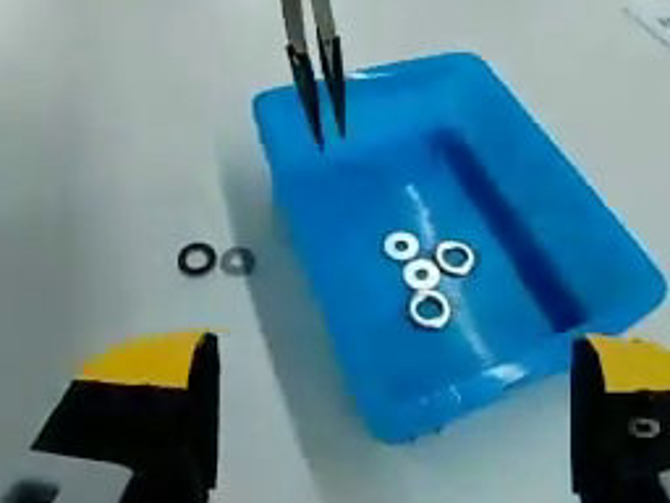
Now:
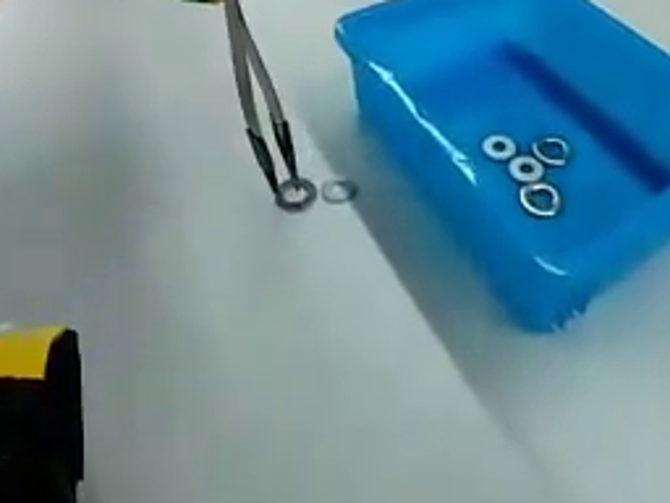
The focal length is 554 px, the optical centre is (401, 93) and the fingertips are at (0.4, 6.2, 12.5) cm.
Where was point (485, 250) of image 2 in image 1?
[349, 361]
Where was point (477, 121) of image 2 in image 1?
[386, 214]
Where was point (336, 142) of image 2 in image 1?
[246, 208]
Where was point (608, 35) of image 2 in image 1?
[535, 147]
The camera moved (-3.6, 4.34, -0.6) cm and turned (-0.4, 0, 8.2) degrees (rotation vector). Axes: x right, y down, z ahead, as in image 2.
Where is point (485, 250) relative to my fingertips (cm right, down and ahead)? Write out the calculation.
Same point in image 1: (349, 361)
Lens distortion: too large to triangulate
Estimated depth: about 19.5 cm
Right of the camera: about 3.1 cm
Down from the camera: about 5.7 cm
Offset = (right, down, depth) - fingertips = (3.1, 5.7, 19.5) - (0.4, 6.2, 12.5) = (2.7, -0.5, 7.0) cm
Is that point where the fingertips would close? no
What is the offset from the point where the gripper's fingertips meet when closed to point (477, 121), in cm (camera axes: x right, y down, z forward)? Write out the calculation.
Same point in image 1: (386, 214)
Lens distortion: small
Corrected for the turn = (386, 214) rotated by (0.4, 0, -8.2) degrees = (403, 211)
Shift in y = 211 - 121 = 90 px
Pixels from centre = 211 - 93 = 118 px
Depth = (focal length * move down - pixels from centre * move ahead) / shift = (554 * 4.34 - 118 * (-0.6)) / 90 = (2404.36 - (-70.8)) / 90 = 2475.16 / 90 = 27.5 cm
Right of the camera = (x - centre x) * depth / focal length = (477 - 401) * 27.5 / 554 = 3.8 cm
Down from the camera = (y - centre y) * depth / focal length = (121 - 93) * 27.5 / 554 = 1.4 cm
Offset = (right, down, depth) - fingertips = (3.8, 1.4, 27.5) - (0.4, 6.2, 12.5) = (3.4, -4.8, 15.0) cm
Is that point where the fingertips would close? no
